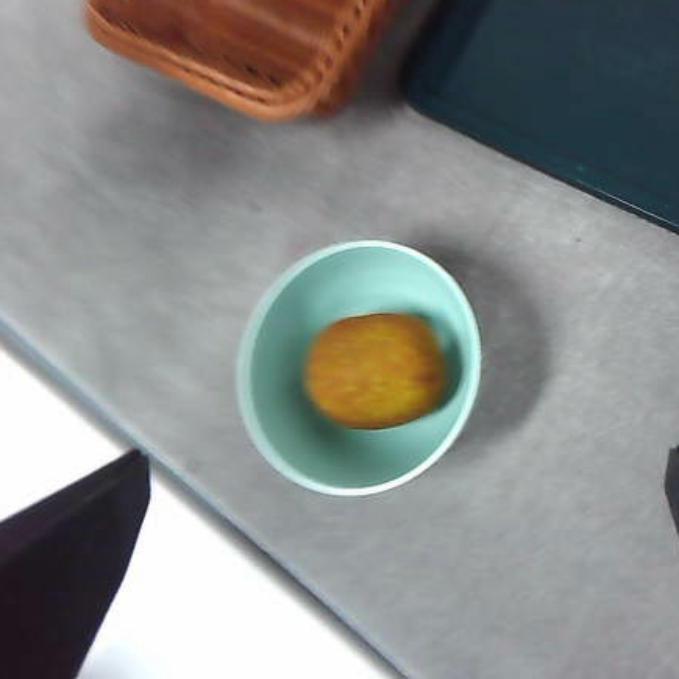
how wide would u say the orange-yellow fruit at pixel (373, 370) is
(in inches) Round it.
3
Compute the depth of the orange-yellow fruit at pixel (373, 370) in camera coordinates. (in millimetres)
337
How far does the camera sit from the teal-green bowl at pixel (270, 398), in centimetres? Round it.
34
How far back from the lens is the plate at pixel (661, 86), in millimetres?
367
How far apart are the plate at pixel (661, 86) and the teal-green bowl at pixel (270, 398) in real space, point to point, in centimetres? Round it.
26
